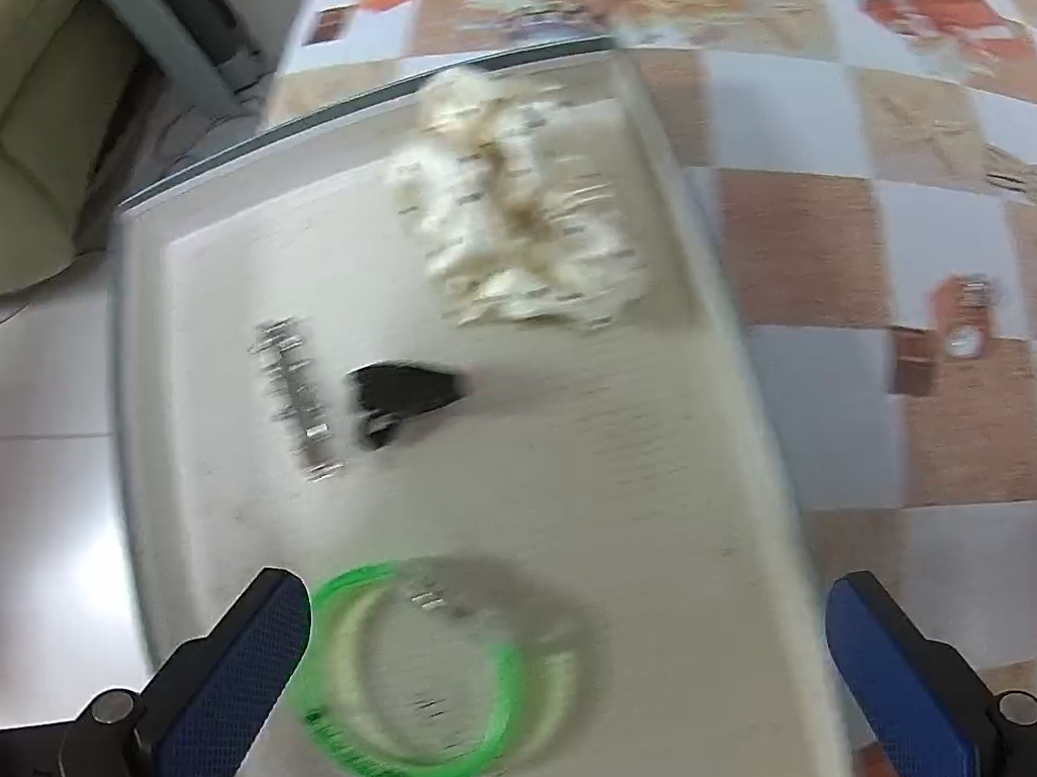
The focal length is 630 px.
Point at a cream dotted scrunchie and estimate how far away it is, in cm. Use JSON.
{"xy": [519, 231], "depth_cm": 18.5}
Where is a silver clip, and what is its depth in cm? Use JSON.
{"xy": [291, 398], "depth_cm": 20.7}
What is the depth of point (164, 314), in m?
0.222
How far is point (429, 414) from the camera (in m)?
0.206
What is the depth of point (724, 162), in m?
0.226
